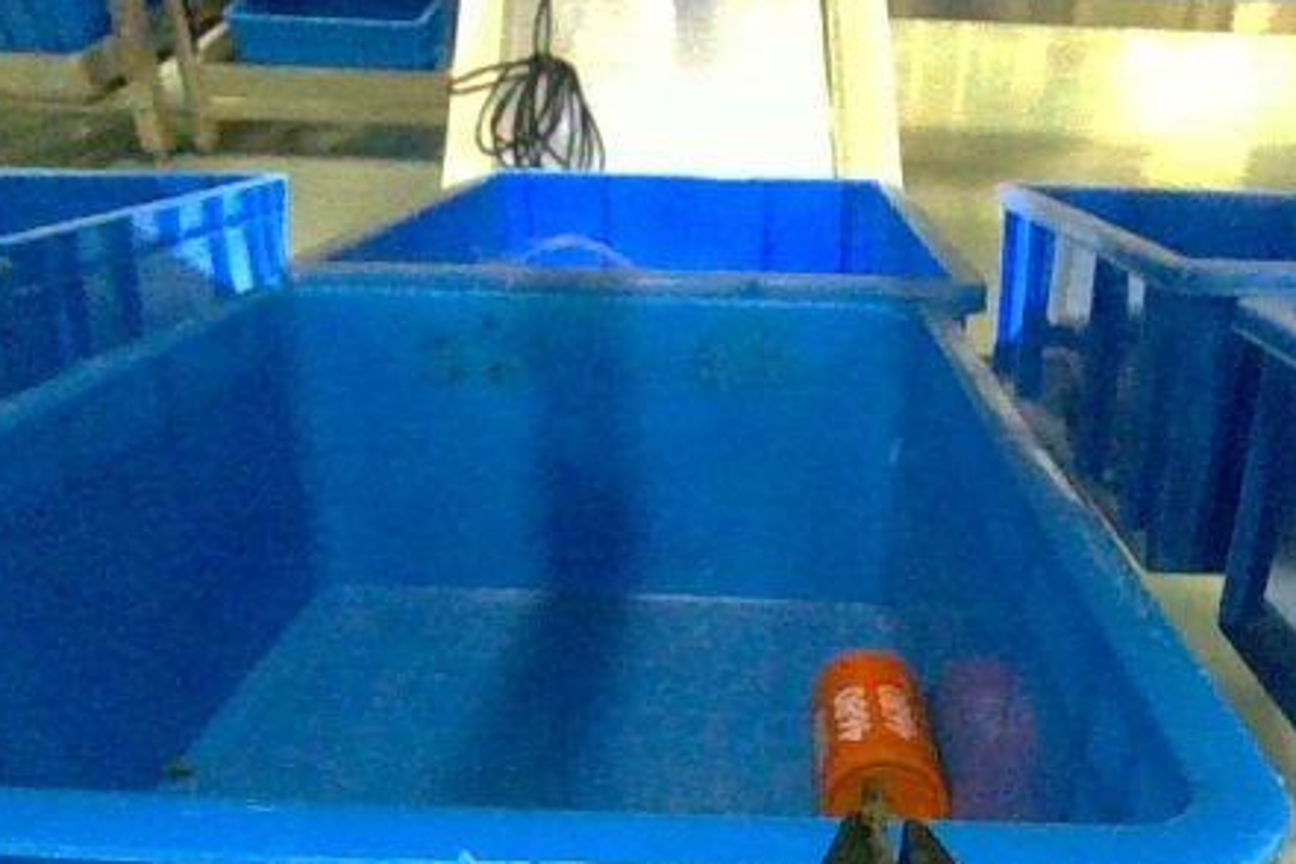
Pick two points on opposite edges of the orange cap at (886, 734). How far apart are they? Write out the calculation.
Real size ≈ 4.3 cm
Endpoints: (814, 739), (928, 732)
Size in pixels = sqrt((928 - 814)^2 + (739 - 732)^2) = 114 px
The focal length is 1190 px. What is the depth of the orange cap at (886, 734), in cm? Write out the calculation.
Depth = focal length * real size / size in pixels = 1190 * 4.3 / 114 = 44.9 cm
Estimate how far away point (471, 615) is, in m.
0.60
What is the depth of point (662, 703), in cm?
52.9
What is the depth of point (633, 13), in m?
1.18
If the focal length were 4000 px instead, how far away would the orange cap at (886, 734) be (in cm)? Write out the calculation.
Depth = focal length * real size / size in pixels = 4000 * 4.3 / 114 = 150.9 cm
